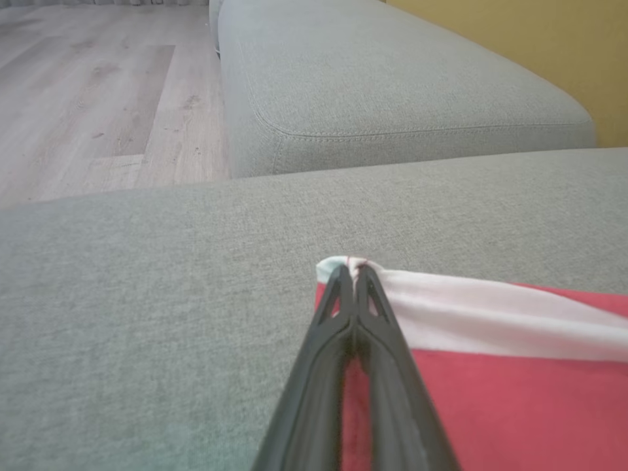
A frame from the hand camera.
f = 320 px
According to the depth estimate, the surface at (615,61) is 459 mm from the camera.
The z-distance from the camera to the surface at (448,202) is 195 mm.
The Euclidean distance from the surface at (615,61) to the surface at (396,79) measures 386 mm.
